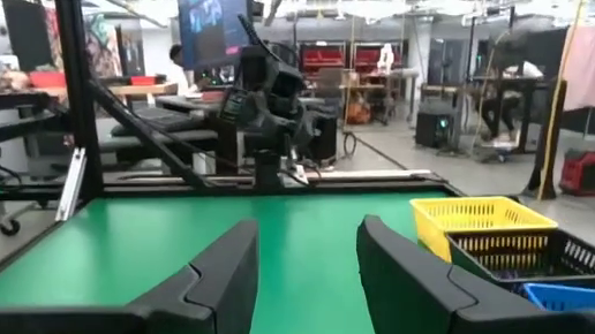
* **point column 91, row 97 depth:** 71.1 cm
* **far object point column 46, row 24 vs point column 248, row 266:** point column 46, row 24
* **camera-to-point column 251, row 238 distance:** 8.8 cm
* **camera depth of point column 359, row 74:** 549.4 cm
